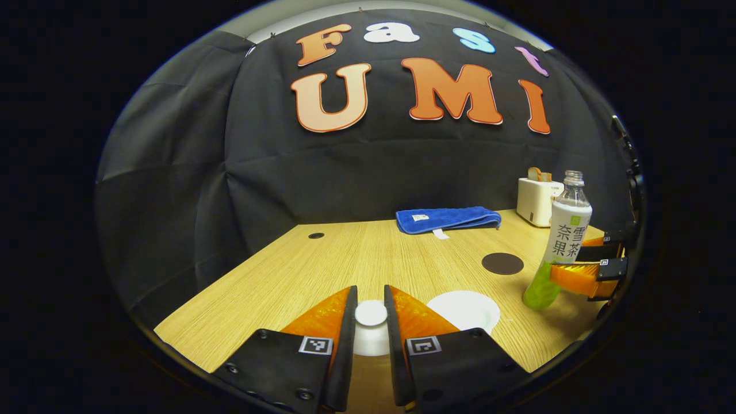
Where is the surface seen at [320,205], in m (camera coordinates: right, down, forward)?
(-0.186, -0.026, 0.705)

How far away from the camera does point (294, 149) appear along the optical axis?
0.618 metres

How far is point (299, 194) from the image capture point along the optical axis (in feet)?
2.256

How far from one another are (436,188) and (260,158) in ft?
2.247

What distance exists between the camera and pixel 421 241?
0.510m

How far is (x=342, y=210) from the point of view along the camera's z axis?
0.710 meters

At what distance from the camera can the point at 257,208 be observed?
26.24 inches

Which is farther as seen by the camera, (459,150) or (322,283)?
(459,150)

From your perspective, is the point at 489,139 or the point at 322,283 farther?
the point at 489,139

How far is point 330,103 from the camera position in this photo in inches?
21.85

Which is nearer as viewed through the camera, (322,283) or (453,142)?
(322,283)

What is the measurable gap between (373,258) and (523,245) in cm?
40.7

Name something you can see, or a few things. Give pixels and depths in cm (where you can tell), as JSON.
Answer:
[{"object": "dark round coaster", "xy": [502, 263], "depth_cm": 30.6}, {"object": "open white teacup", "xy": [464, 310]}, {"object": "bottle", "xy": [566, 230]}, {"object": "white teacup lid", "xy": [371, 338], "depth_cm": 8.5}, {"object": "wooden table", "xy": [345, 259], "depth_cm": 44.9}, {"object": "folded blue towel", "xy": [447, 219], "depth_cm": 56.8}]

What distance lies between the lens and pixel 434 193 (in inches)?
25.21

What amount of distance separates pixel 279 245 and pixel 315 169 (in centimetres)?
33.4

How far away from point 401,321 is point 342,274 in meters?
0.305

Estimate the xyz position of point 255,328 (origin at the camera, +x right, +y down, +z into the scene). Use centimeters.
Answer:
(-17.4, 20.4, 18.8)

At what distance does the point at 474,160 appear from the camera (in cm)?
55.9
